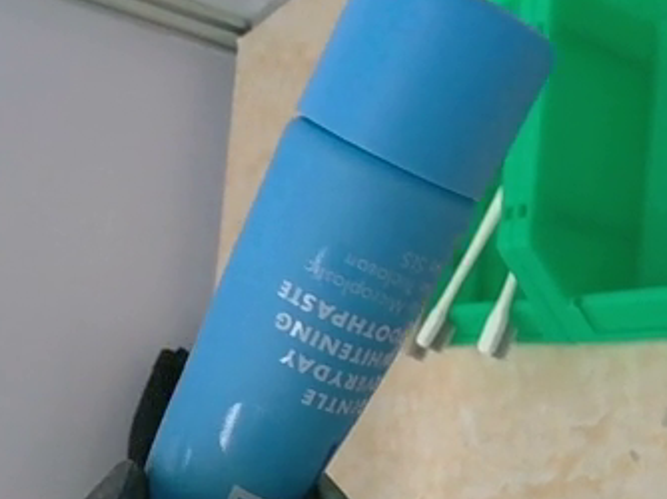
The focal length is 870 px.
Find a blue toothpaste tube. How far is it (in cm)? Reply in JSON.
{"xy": [338, 262], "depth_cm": 11.1}
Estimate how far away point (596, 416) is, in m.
0.449
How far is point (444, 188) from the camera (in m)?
0.109
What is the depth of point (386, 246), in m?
0.111
